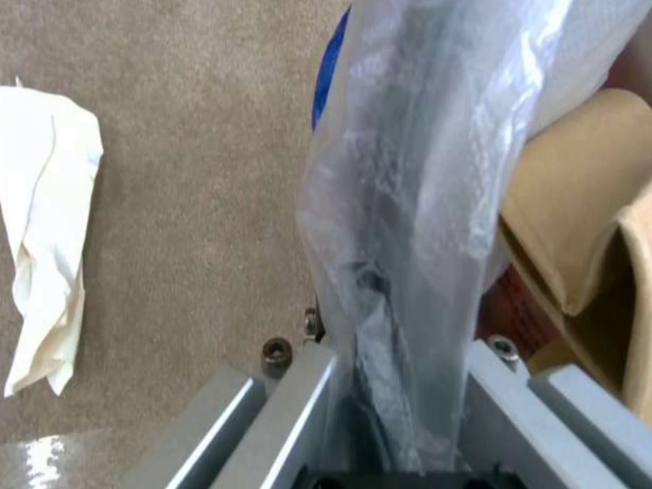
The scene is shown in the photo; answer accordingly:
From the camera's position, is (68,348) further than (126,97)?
No

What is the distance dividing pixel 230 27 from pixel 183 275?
9.36 inches

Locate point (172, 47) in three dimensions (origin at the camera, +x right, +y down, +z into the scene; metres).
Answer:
(-0.183, -0.177, 0.413)

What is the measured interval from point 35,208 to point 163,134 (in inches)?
5.32

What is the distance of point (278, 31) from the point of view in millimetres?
448

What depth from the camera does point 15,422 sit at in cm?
31.6

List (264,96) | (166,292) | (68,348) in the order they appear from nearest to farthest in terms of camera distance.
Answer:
(68,348) < (166,292) < (264,96)

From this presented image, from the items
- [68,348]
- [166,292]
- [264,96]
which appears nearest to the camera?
[68,348]

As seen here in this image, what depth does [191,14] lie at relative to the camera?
0.423m

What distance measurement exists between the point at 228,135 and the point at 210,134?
2.1cm

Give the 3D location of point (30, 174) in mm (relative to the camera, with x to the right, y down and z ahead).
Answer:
(-277, -49, 323)

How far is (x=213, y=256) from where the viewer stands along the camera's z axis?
38.9 centimetres

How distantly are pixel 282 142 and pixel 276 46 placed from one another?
3.91 inches

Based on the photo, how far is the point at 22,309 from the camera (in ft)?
1.070

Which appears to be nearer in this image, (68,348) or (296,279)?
(68,348)

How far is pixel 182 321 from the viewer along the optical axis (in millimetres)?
368

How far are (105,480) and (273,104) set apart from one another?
1.130ft

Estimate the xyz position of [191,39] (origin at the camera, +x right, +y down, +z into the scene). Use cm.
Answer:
(-16.3, -18.7, 41.9)

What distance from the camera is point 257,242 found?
0.401m

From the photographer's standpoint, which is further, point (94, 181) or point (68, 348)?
point (94, 181)

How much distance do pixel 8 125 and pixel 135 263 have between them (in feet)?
0.486

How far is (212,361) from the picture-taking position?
0.364 m

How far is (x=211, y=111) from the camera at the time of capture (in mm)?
414
